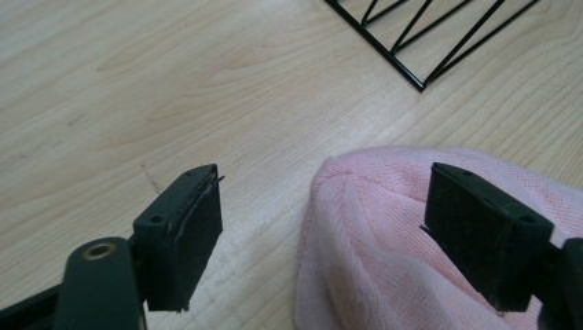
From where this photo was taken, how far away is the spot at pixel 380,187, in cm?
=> 17.5 centimeters
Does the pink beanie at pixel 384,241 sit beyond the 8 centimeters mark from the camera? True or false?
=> true
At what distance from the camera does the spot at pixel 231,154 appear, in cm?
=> 18.7 centimeters
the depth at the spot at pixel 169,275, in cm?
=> 6.7 centimeters
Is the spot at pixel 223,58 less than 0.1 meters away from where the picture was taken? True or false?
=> false
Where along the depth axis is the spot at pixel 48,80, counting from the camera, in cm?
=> 20.2 centimeters
